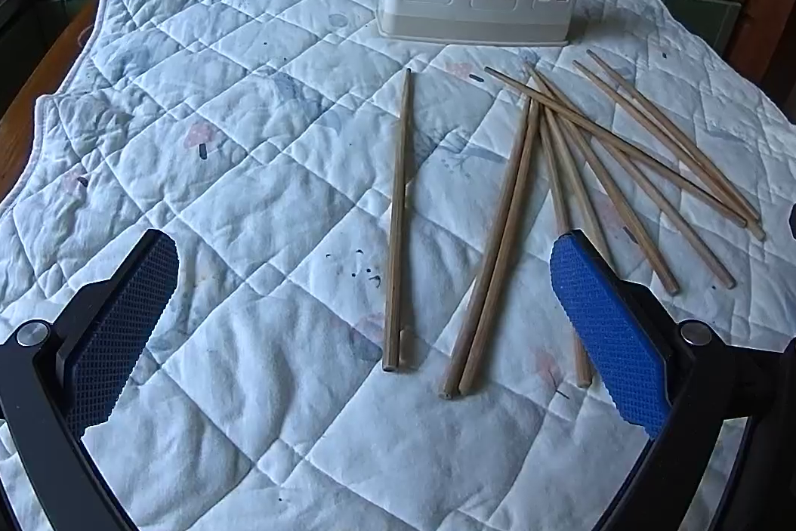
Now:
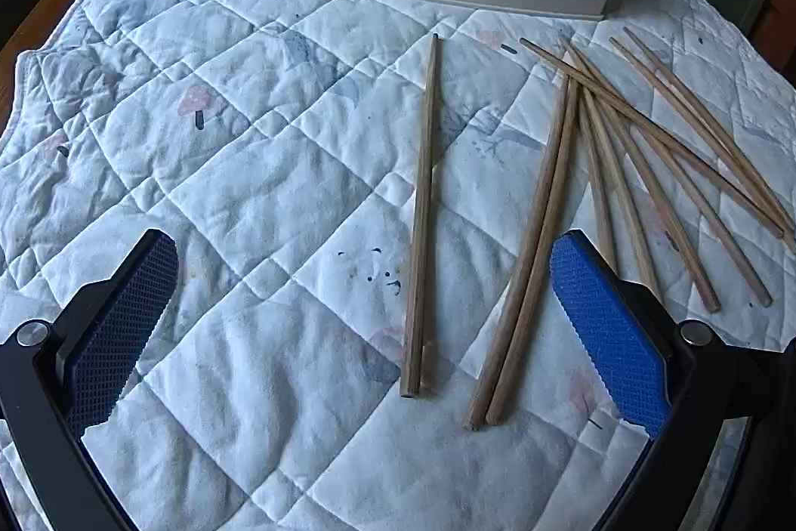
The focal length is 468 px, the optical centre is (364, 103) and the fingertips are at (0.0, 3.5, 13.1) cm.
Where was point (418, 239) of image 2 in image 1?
[394, 241]
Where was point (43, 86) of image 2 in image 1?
[61, 126]
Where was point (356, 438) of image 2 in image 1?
[347, 408]
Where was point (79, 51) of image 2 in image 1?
[91, 95]
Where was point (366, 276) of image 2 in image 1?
[351, 273]
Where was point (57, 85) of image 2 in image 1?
[74, 125]
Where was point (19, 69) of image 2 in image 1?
[38, 111]
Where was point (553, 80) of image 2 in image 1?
[517, 103]
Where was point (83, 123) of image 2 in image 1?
[99, 157]
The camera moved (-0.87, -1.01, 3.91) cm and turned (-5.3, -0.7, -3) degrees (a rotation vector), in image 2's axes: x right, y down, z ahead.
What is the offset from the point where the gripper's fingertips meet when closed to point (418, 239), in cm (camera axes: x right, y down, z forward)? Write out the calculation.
Same point in image 1: (394, 241)
Lens distortion: small
With the camera's turn undone = (394, 241) rotated by (5.3, 0.7, 3) degrees = (393, 197)
Shift in y = 197 − 239 = -42 px
Pixels from centre = 197 − 103 = 94 px
Depth = (focal length × move down − pixels from centre × move ahead) ÷ shift = (468 × (-1.01) − 94 × 3.91) ÷ (-42) = (-472.68 − 367.54) ÷ (-42) = -840.22 ÷ (-42) = 20.0 cm
Right of the camera ≈ 2.4 cm
Down from the camera ≈ 6.0 cm
From the fingertips = (right, down, depth) − fingertips = (2.4, 6.0, 20.0) − (0.0, 3.5, 13.1) = (2.4, 2.5, 6.9) cm
If I closed now, would that point be between the fingertips? no
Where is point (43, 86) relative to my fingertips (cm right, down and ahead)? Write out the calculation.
Same point in image 1: (61, 126)
Lens distortion: too large to triangulate
Depth ≈ 24.4 cm
Right of the camera ≈ -20.3 cm
Down from the camera ≈ -1.1 cm
From the fingertips = (right, down, depth) − fingertips = (-20.3, -1.1, 24.4) − (0.0, 3.5, 13.1) = (-20.3, -4.6, 11.3) cm
If I closed now, would that point be between the fingertips? no
